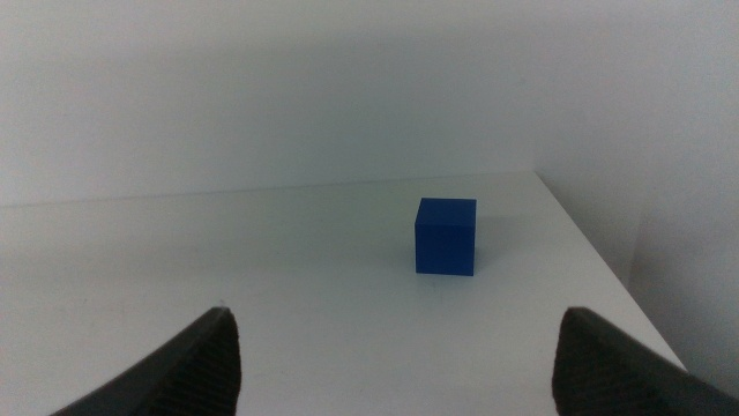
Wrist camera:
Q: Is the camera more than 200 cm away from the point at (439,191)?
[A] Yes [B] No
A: [B]
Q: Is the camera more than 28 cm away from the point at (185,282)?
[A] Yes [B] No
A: [A]
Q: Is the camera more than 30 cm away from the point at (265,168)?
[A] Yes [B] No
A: [A]
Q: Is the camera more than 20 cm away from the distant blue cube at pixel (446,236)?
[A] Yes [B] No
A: [A]
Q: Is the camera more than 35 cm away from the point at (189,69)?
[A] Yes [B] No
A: [A]
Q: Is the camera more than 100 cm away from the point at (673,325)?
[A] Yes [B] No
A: [B]
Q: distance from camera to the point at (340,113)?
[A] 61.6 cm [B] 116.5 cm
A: [A]
